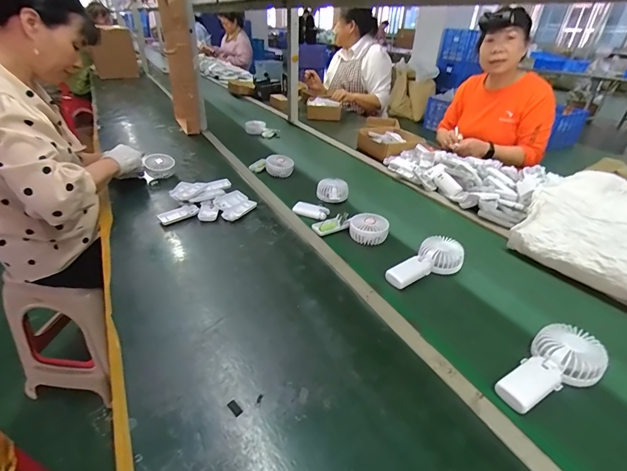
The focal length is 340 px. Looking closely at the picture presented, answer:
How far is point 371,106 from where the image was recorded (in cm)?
191.6

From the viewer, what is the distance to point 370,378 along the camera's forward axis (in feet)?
1.591

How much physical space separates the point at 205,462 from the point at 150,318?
26.1cm

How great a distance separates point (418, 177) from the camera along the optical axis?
3.505 feet

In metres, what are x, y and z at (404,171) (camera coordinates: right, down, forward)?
(0.294, -0.207, 1.104)

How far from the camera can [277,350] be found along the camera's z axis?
1.720 feet

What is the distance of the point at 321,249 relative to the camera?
728 millimetres

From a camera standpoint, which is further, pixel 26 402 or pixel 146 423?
pixel 26 402

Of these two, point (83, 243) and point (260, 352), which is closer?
point (260, 352)

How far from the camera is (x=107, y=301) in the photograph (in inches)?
23.59

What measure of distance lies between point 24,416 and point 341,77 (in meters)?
2.091

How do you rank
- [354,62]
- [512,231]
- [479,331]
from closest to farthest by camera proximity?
[479,331], [512,231], [354,62]

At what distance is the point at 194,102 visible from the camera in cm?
139.3

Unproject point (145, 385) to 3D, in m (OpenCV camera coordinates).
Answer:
(-0.235, 0.210, 0.479)

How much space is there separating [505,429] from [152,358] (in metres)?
0.493

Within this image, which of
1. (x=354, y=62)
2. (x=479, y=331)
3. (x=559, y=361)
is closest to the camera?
(x=559, y=361)

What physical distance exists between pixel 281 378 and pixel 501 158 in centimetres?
117.6

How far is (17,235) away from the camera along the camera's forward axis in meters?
0.824

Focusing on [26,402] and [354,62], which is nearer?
[26,402]

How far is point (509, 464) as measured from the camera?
1.287 feet

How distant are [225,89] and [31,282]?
6.036 feet

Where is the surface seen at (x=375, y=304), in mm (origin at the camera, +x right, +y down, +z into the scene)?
(112, 124, 617)

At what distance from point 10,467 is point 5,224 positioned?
1.715 feet
